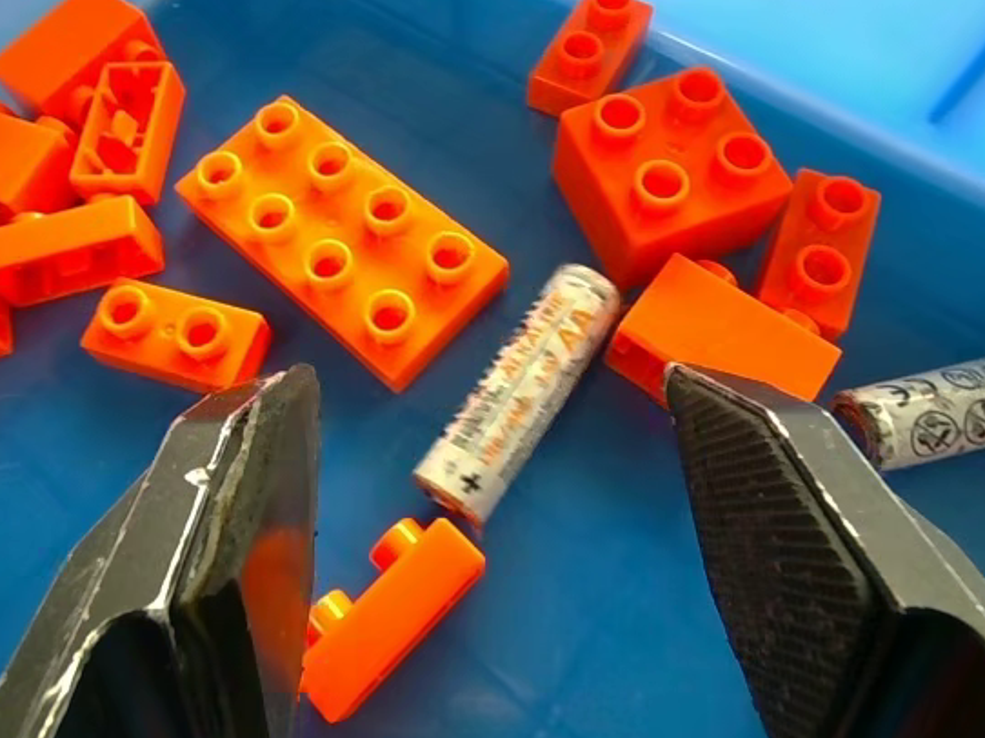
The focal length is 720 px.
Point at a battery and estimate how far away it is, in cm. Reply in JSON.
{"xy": [482, 449], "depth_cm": 11.6}
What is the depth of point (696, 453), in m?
0.096
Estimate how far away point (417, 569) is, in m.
0.110
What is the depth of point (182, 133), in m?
0.159
